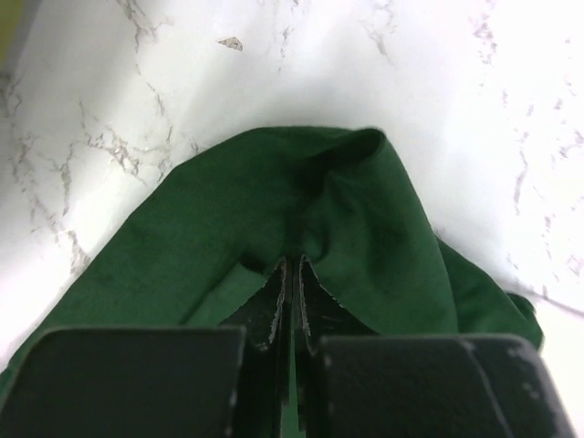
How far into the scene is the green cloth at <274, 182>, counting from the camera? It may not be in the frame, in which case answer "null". 19.1 centimetres
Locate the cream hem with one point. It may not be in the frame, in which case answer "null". null
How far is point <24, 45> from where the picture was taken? 17.2 centimetres
